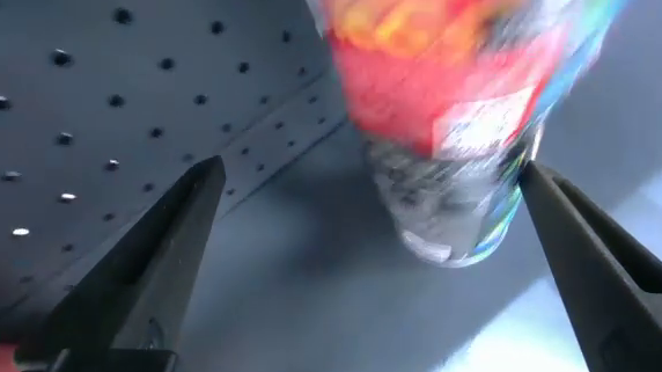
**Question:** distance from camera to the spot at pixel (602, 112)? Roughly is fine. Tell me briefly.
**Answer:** In camera coordinates, the spot at pixel (602, 112) has a depth of 24 cm.

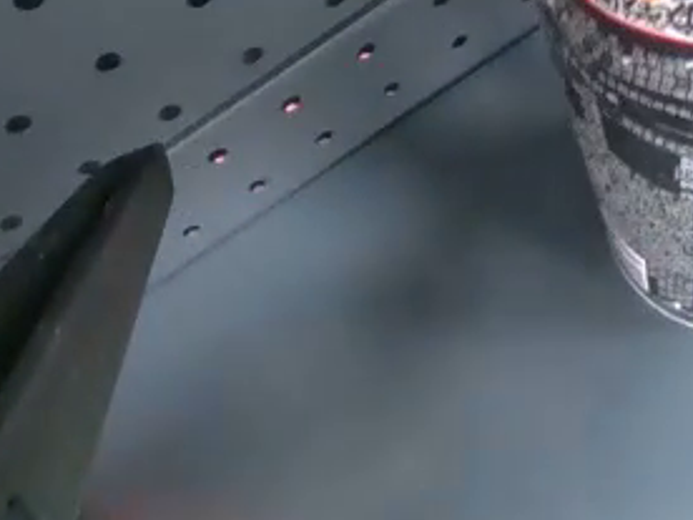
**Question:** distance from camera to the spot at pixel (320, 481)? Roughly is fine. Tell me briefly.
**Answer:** In camera coordinates, the spot at pixel (320, 481) has a depth of 23 cm.

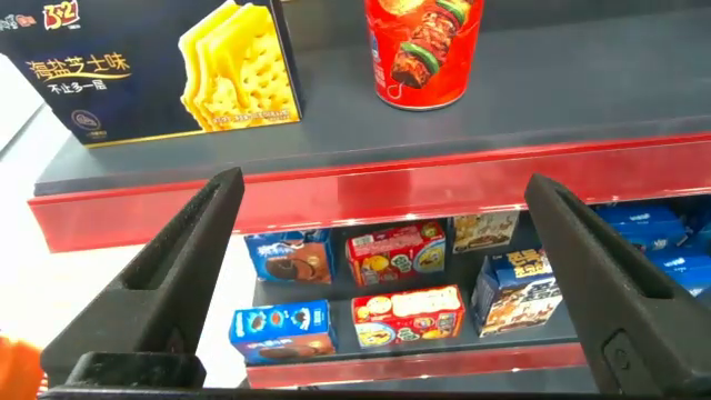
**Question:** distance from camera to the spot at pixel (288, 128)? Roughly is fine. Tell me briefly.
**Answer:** In camera coordinates, the spot at pixel (288, 128) has a depth of 25 cm.

